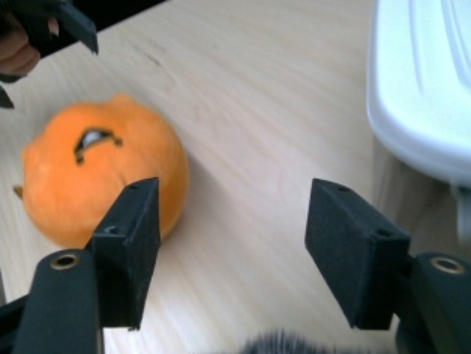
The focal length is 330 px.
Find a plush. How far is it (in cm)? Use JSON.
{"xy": [108, 144], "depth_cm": 20.9}
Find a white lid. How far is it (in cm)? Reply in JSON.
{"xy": [444, 48], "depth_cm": 15.1}
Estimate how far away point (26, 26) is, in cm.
29.5
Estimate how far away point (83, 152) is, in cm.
20.7
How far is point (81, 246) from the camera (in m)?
0.210
